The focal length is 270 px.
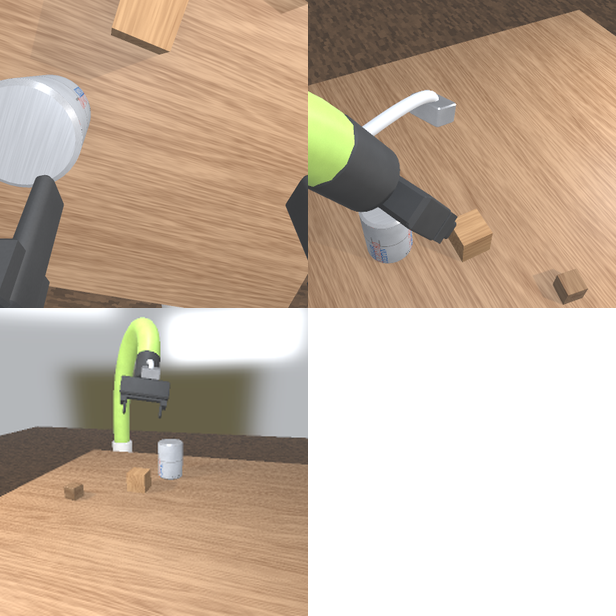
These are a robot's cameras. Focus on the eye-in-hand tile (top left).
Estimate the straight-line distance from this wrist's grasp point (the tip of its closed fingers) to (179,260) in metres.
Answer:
0.277

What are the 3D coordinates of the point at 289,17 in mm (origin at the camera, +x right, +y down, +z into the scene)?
(142, -143, 286)

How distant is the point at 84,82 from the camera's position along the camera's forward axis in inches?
10.72

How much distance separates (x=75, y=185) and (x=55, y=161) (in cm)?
12.8

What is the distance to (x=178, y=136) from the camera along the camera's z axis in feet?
1.004

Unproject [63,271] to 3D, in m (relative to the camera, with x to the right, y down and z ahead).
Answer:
(-0.113, 0.147, 0.335)

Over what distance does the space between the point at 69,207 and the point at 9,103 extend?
173 mm

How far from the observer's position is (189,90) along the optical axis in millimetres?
292

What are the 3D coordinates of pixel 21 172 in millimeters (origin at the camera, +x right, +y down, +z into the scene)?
(-89, 13, 179)

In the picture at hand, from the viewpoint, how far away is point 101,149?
29.6cm

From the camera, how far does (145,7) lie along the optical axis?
0.215 m

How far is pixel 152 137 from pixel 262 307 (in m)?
0.318

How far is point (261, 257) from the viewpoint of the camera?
37.9 cm

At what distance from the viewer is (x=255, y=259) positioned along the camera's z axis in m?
0.379

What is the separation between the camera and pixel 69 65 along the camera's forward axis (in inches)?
10.43

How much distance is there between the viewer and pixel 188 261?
36.1cm

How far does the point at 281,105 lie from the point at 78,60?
0.230 meters

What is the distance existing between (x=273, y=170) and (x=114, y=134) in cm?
20.2

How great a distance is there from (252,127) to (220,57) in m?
0.089
